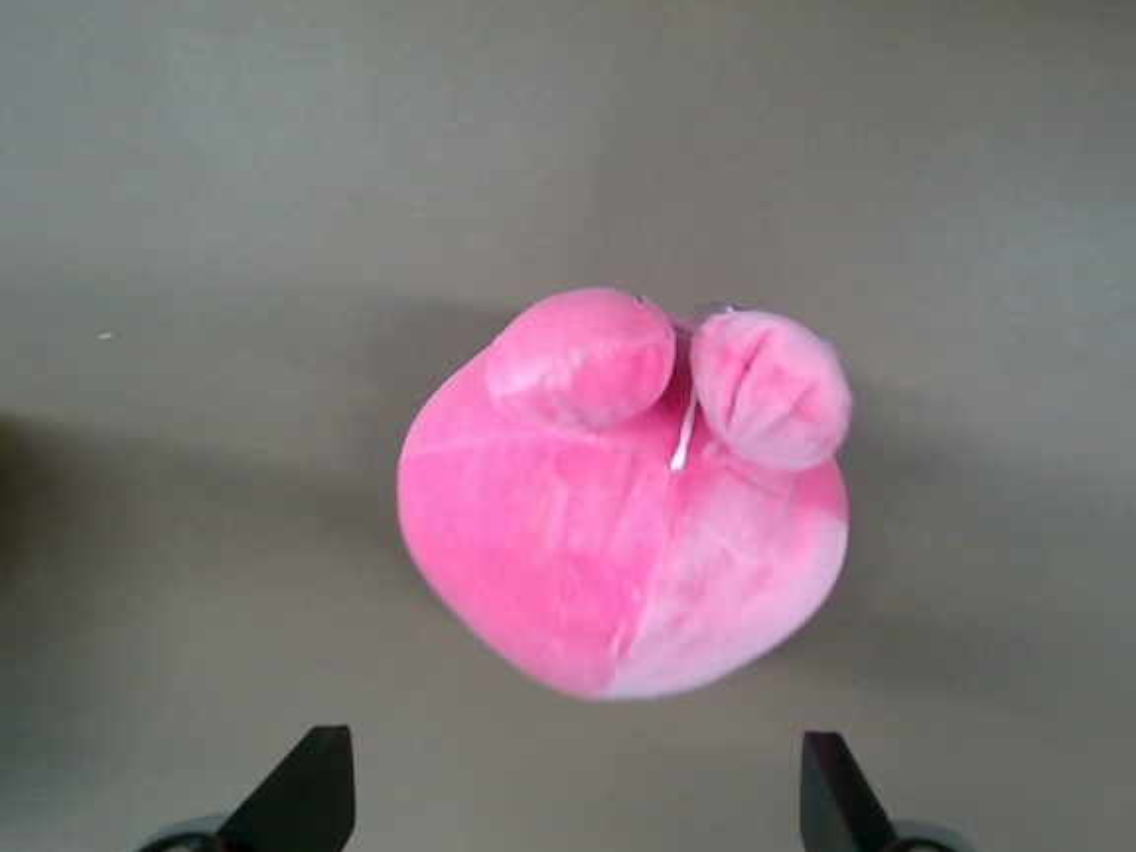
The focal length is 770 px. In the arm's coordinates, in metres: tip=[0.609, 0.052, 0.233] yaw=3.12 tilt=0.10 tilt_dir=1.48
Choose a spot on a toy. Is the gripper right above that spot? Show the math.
Toy: at (624, 509)
Spot straight below the gripper: (603, 586)
Gap right in the image ≈ 0.008 m
Gap up in the image ≈ 0.027 m
Image right, in the arm's axes = (cos(yaw), sin(yaw)) = (cos(3.12), sin(3.12)) = (-1.000, 0.022)
Image up, in the arm's axes = (-sin(yaw), cos(yaw)) = (-0.022, -1.000)
Move = gap right × image right + gap up × image up = 0.008 × (-1.000, 0.022) + 0.027 × (-0.022, -1.000) = (-0.009, -0.027) m
Target = tip + move = (0.609, 0.052) + (-0.009, -0.027) = (0.600, 0.025) m
Distance to move = √((-0.009)² + (-0.027)²) = 0.028 m
Lined up (within 0.02 m)? 0.028 ≥ 0.02, so no
